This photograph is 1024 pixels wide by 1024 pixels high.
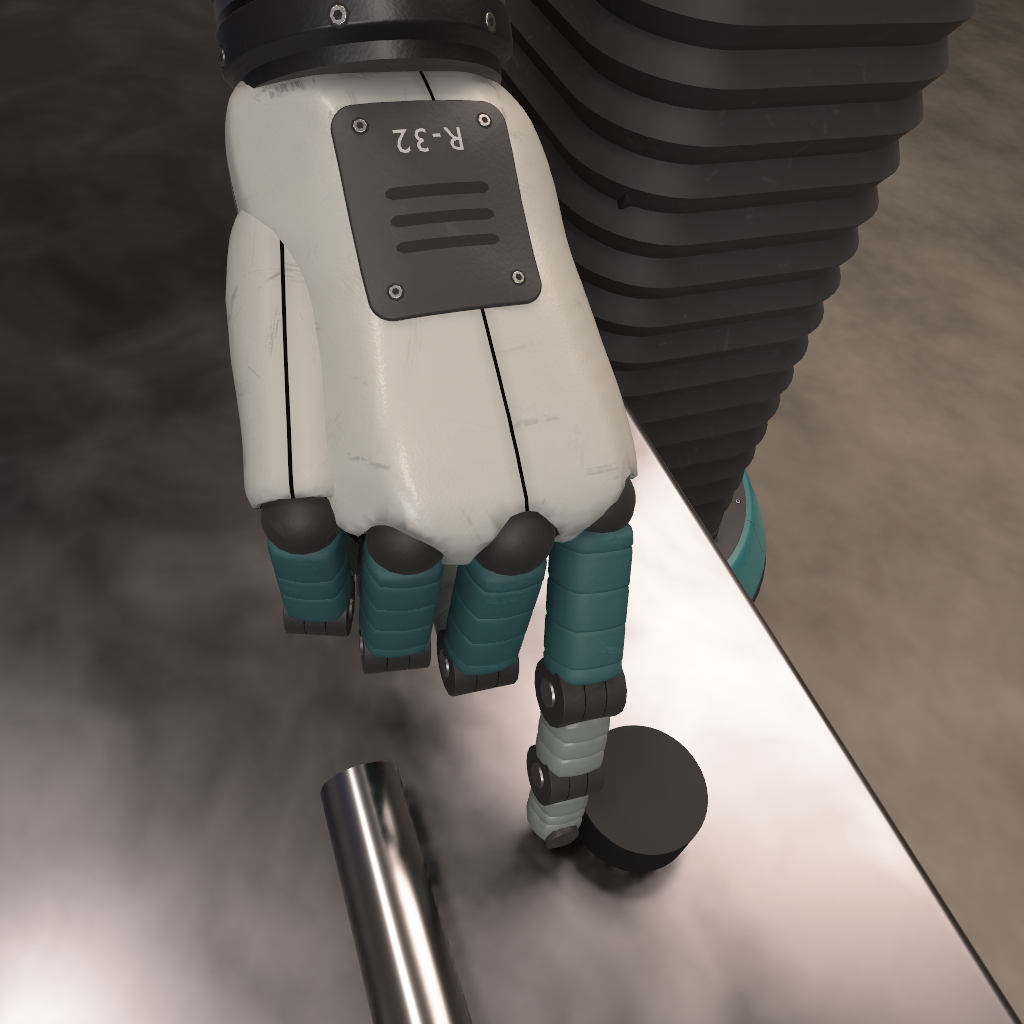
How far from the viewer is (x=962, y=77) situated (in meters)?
2.96

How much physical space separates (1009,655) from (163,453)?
141.9 centimetres

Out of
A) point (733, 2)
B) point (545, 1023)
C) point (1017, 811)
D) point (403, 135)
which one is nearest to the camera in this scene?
point (403, 135)

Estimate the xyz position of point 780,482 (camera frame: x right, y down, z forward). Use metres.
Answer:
(0.496, -0.054, 1.527)

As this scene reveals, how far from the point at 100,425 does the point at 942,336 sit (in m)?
2.00

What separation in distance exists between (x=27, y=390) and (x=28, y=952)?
0.629ft

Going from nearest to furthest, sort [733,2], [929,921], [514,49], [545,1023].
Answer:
[545,1023], [929,921], [733,2], [514,49]

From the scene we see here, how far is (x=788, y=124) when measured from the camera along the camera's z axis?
614 mm

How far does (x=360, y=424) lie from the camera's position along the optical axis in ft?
0.49

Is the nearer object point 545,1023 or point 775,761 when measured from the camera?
point 545,1023

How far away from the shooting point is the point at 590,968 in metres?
0.20

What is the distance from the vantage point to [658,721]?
0.24 m

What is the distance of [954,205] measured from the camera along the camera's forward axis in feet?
7.61

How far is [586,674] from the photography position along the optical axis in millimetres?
178

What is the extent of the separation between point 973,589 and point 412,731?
1.44 meters

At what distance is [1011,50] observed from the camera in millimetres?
3213

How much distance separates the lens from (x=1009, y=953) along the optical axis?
1036mm

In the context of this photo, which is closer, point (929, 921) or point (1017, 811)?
point (929, 921)

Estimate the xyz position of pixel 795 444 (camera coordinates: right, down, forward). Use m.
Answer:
(0.548, -0.131, 1.600)

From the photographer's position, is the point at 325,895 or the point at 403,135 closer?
the point at 403,135

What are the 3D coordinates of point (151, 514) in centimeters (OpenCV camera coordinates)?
(-11.7, 0.1, 26.8)

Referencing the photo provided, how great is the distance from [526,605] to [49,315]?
256 millimetres

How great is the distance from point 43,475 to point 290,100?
177mm
